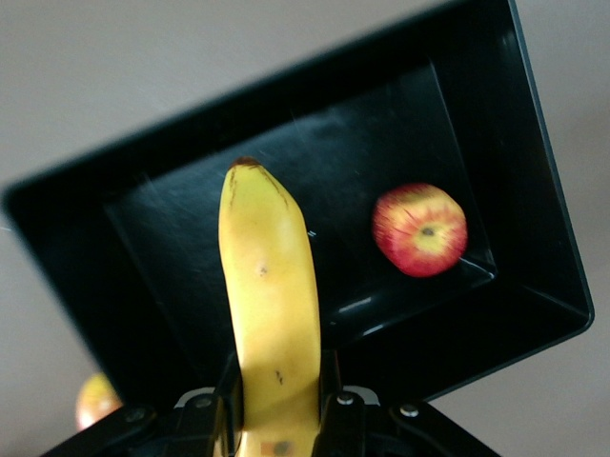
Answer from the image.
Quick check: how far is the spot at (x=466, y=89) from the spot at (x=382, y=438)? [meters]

0.266 meters

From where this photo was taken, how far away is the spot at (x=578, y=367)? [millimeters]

386 millimeters

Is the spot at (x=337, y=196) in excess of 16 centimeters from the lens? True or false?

true

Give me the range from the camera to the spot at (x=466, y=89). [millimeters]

284 millimeters

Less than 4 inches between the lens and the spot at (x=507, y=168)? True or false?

false

